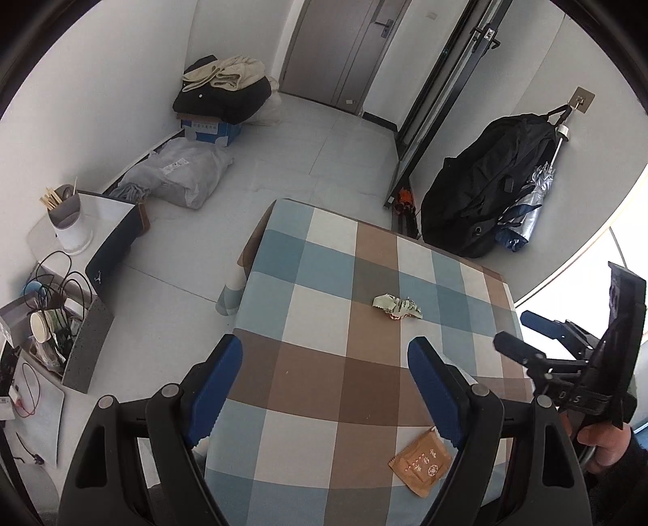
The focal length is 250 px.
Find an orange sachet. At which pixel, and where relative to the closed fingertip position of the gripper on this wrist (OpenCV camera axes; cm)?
(421, 461), offset (9.7, 14.8, 5.0)

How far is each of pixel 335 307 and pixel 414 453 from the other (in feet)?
0.572

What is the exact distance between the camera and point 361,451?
180mm

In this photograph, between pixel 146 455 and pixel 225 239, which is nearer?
pixel 146 455

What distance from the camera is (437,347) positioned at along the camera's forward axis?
0.267 metres

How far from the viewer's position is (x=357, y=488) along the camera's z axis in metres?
0.157

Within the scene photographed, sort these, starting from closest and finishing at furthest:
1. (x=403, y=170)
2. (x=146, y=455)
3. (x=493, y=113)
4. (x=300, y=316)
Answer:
(x=300, y=316) < (x=146, y=455) < (x=493, y=113) < (x=403, y=170)

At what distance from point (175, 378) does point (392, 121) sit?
2.560m

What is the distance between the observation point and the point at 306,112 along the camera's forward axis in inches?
67.37

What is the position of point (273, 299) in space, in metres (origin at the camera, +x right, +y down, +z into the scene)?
(-0.048, 0.023, 0.239)

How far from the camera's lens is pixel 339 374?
21.7cm

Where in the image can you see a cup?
(67, 219)

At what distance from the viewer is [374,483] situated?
163 mm

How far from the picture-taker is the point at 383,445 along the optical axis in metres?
0.188

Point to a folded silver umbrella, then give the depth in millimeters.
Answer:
(529, 210), 374 millimeters

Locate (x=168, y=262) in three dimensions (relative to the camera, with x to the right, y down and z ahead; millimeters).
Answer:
(-479, -43, 668)

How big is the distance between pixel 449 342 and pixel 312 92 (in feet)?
8.193

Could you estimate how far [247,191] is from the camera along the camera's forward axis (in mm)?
945

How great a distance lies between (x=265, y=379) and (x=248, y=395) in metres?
0.020

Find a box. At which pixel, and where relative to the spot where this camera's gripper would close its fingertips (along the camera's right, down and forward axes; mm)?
(217, 132), offset (-531, -758, 894)

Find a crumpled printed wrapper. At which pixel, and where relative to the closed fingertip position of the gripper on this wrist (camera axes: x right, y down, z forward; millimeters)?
[397,306], offset (80, -2, 130)

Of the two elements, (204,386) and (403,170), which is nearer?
(204,386)

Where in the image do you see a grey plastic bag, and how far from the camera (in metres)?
(182,174), 0.711 metres
